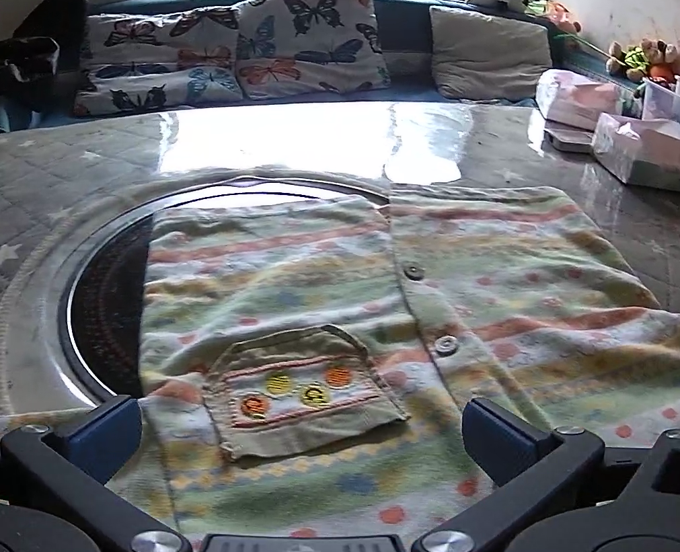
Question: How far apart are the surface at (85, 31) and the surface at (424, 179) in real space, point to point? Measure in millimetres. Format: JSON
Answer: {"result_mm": 1728}

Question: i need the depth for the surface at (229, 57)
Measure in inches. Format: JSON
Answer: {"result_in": 67.1}

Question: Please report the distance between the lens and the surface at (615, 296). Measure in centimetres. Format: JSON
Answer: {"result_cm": 30.0}

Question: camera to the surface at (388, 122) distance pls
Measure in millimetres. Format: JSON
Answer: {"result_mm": 554}

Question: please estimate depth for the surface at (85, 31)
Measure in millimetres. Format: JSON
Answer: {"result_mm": 1544}

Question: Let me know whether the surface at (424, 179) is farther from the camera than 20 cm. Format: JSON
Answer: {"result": true}

